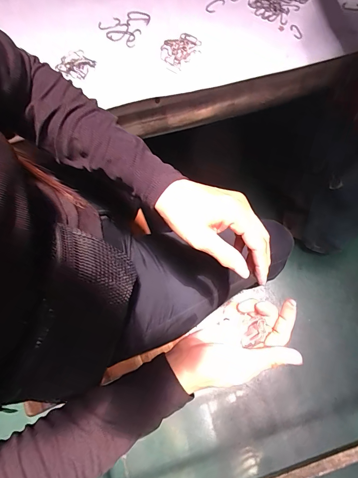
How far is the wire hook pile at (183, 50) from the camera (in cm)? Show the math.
Opposite edges: (167, 67), (198, 38)
True span ~ 7.0 cm
Apparent span = sqrt((198 - 167)**2 + (67 - 38)**2) = 42 px
Focal length ~ 310 px
Distance from the camera = focal length * true span / apparent span = 310 * 7.0 / 42 = 51.7 cm
